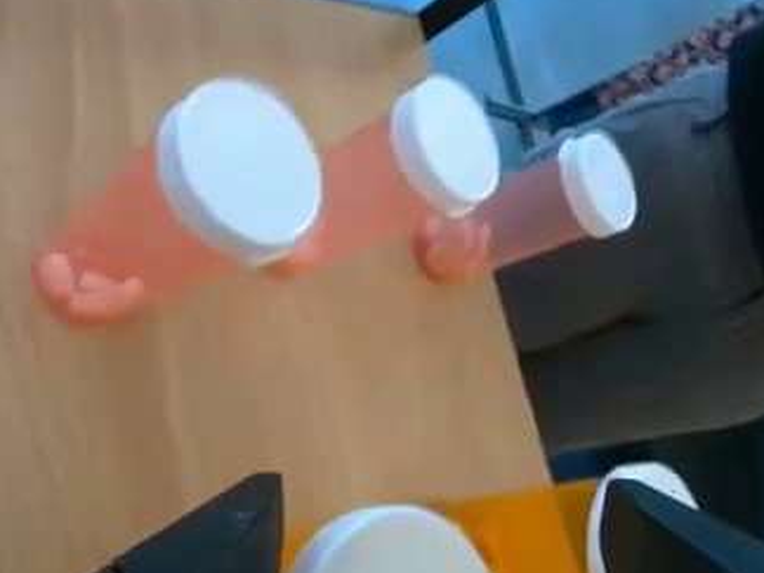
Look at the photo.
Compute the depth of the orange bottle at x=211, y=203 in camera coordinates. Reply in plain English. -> From the lens, the orange bottle at x=211, y=203 is about 12.7 cm away.
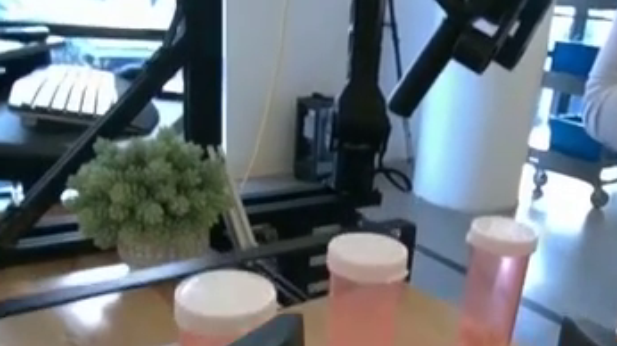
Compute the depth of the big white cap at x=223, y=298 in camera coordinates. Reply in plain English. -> From the lens, the big white cap at x=223, y=298 is about 16.3 cm away.
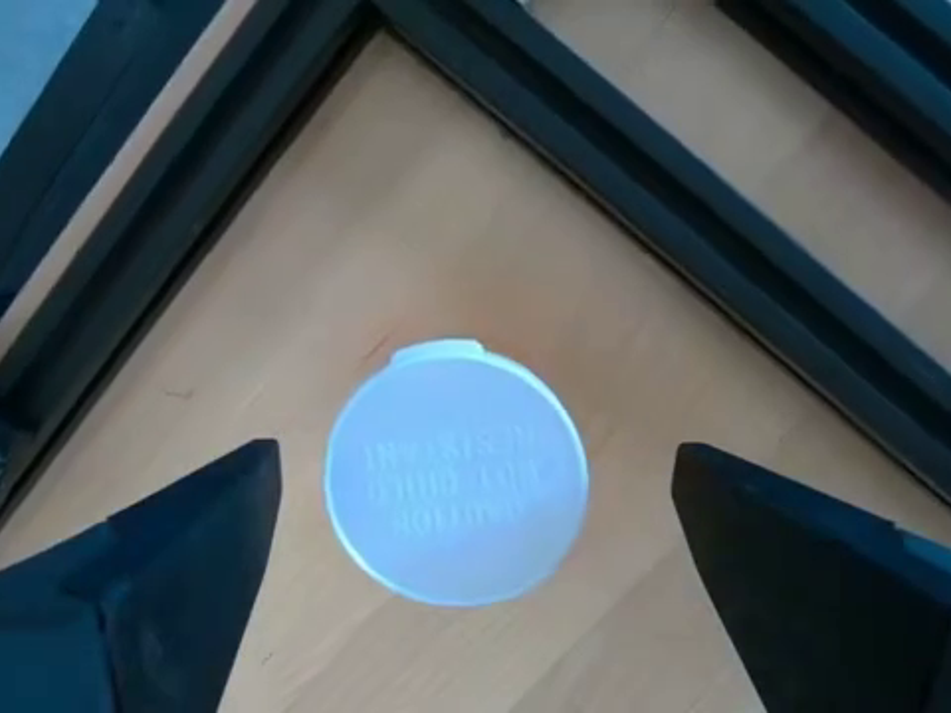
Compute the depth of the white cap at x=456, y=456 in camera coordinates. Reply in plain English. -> From the lens, the white cap at x=456, y=456 is about 10.6 cm away.
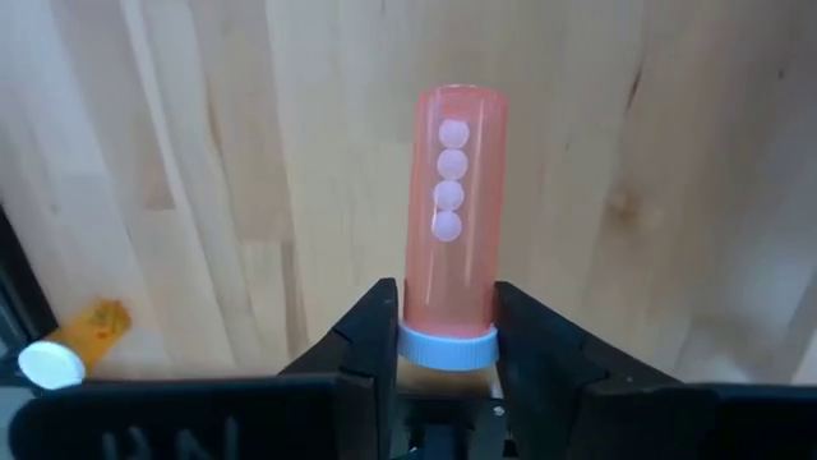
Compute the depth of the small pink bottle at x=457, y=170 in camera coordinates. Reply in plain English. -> From the lens, the small pink bottle at x=457, y=170 is about 9.5 cm away.
